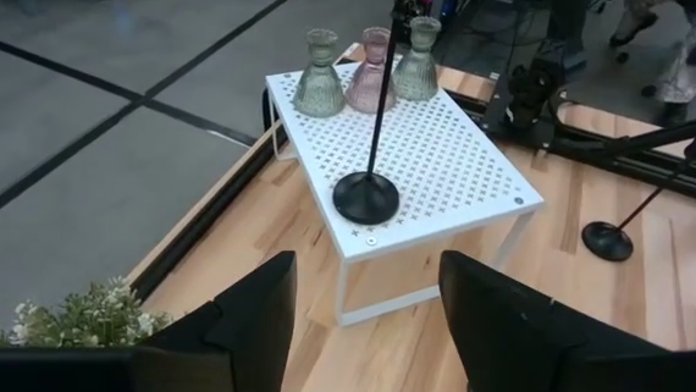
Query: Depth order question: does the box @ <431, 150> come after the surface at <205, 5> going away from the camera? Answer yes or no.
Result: no
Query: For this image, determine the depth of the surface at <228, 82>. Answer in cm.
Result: Its depth is about 230 cm.
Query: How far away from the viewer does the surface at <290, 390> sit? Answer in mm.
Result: It's 447 mm away.
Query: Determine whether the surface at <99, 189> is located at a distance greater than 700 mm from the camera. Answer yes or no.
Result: yes
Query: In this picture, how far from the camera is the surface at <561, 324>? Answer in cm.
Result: About 7 cm from the camera.
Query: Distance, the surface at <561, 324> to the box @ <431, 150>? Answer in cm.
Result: Approximately 45 cm.
